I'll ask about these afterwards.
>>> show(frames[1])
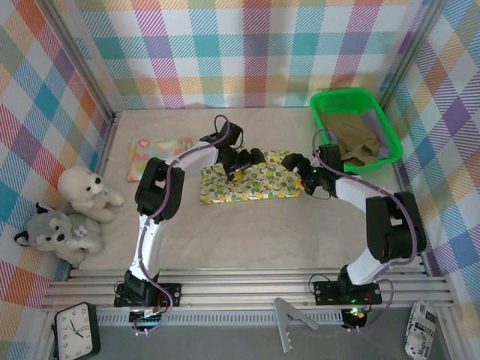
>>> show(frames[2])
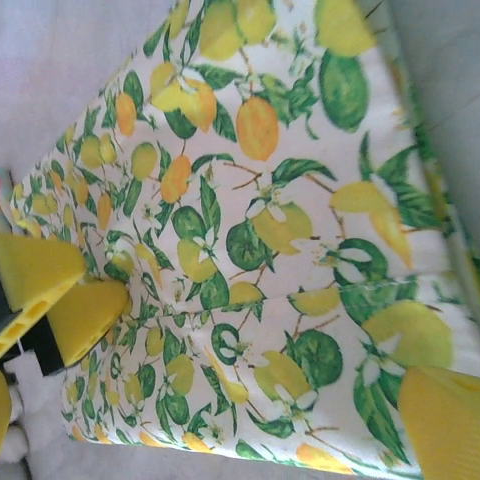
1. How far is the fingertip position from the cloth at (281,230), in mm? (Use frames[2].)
Distance from the claw tips to the cloth at (281,230) is estimated at 72mm.
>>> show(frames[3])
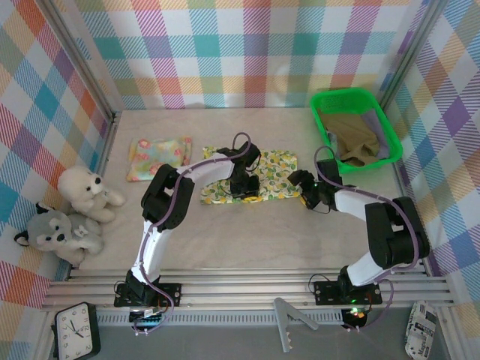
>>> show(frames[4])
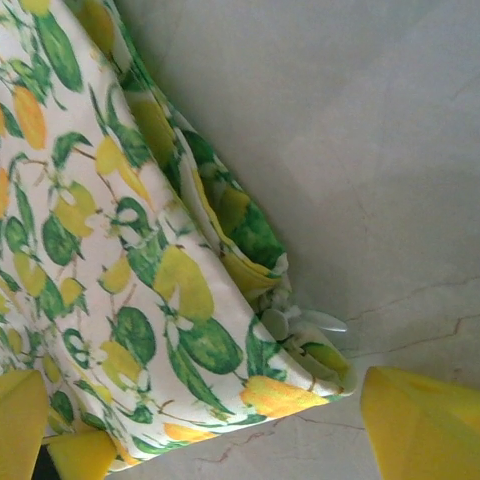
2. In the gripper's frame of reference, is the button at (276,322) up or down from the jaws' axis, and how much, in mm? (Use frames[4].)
Aligning the fingers with the button at (276,322), as seen in the wrist camera, takes a vertical move of 10mm up.
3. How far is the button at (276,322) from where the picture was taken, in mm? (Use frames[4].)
The button at (276,322) has a depth from the camera of 99mm.
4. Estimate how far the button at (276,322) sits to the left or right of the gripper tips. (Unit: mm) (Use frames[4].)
The horizontal offset in the image from the tool tip to the button at (276,322) is 19mm right.
